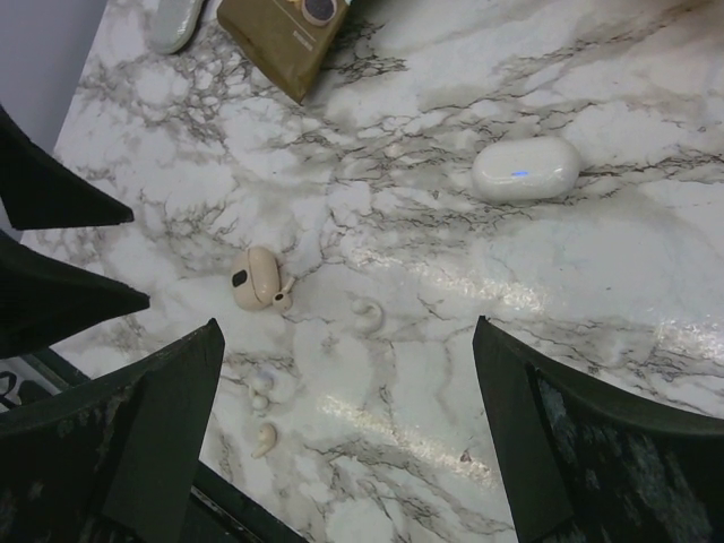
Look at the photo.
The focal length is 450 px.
Checking: how far is the surface at (x=380, y=503) from my camera right now in cm?
30.7 centimetres

Estimate how far from the lens the surface at (x=322, y=286) is. In cm, please.
36.6 centimetres

Checking: how far is the surface at (x=450, y=175) from my camera right now in cm?
33.0 centimetres

need distance the surface at (x=450, y=175) to the surface at (x=322, y=286)
In cm, please.
13.4 centimetres

What is the Euclidean distance between the surface at (x=425, y=206) and the surface at (x=587, y=208) in cm?
11.0 centimetres

So how far away from us is the surface at (x=293, y=120) in this picture in cm?
42.0 centimetres

What distance separates the surface at (x=454, y=295) from the camera in cm?
31.1 centimetres

Along the viewing direction, how far away is the surface at (x=425, y=206) in cm?
33.5 centimetres

